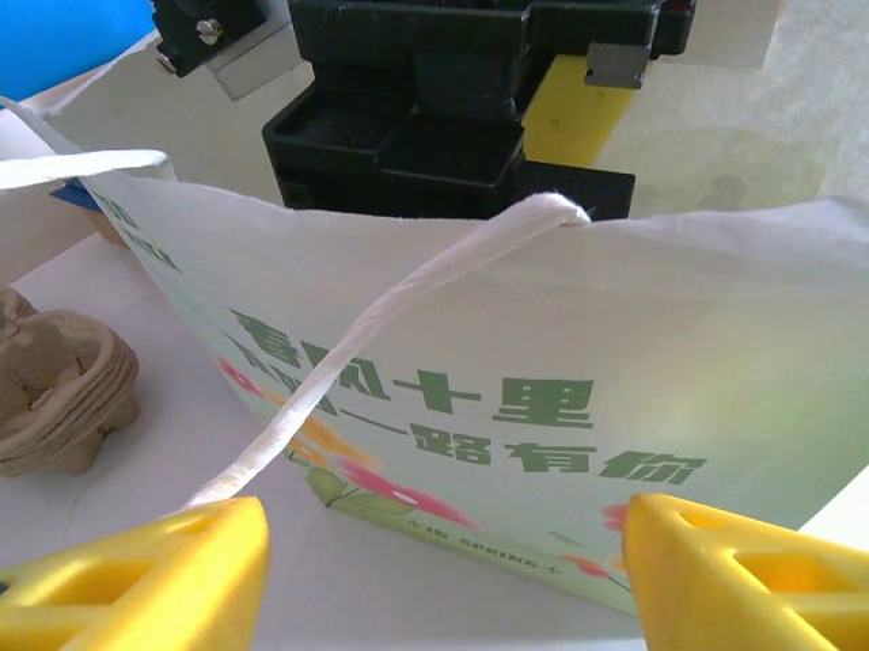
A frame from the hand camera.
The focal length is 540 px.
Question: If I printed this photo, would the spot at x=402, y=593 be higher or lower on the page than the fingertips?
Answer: Lower

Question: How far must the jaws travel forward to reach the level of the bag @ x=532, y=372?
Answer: 1 inch

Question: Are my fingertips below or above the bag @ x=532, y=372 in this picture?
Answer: Below

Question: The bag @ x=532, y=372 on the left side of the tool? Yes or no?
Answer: No

